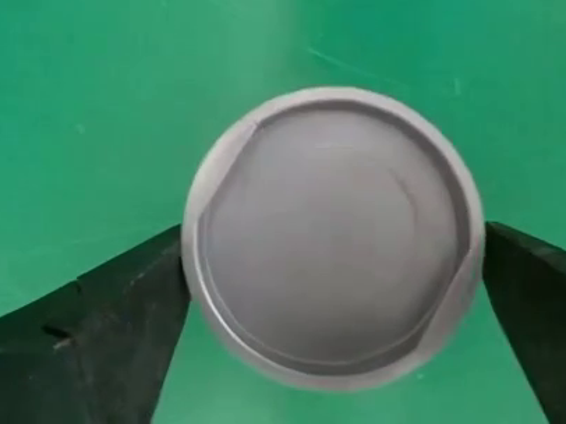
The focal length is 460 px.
[INFO] depth at the can at pixel (333, 236): 10 cm
